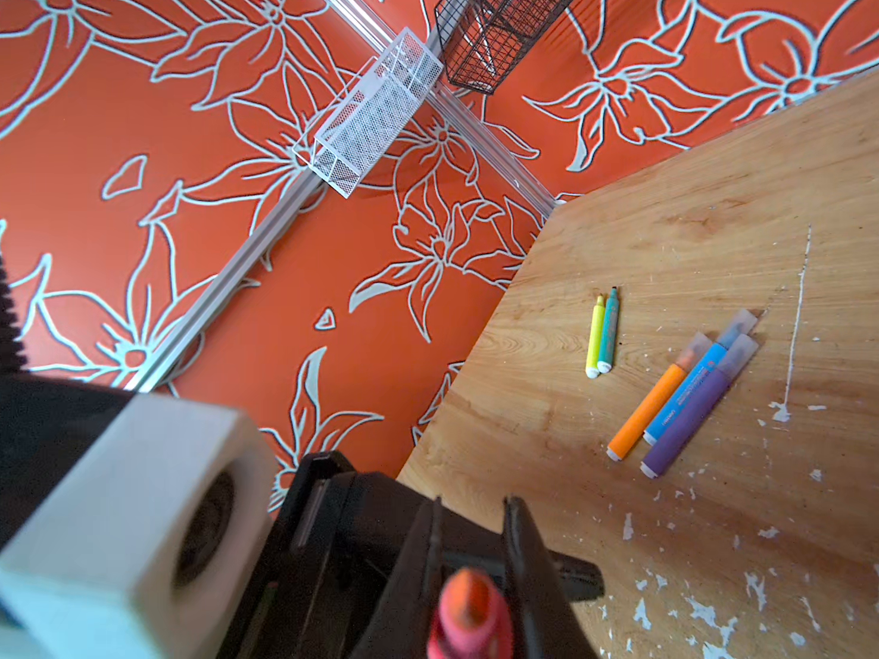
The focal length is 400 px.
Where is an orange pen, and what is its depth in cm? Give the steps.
Position in the image: (691, 355)
Edge pixels: (611, 458), (705, 336)
Apparent size = √((705 − 611)² + (458 − 336)²) = 154 px
Physical size ≈ 13.3 cm
Distance = focal length × physical size ÷ apparent size = 400 × 13.3 ÷ 154 = 34.5 cm
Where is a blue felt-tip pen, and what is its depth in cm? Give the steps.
Position in the image: (743, 322)
Edge pixels: (645, 440), (751, 313)
Apparent size = √((751 − 645)² + (440 − 313)²) = 165 px
Physical size ≈ 13.5 cm
Distance = focal length × physical size ÷ apparent size = 400 × 13.5 ÷ 165 = 32.7 cm
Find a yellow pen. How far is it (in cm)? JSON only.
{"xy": [600, 308], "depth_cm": 51.1}
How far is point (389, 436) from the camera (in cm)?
76.7
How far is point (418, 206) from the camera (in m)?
0.826
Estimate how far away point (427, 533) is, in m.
0.077
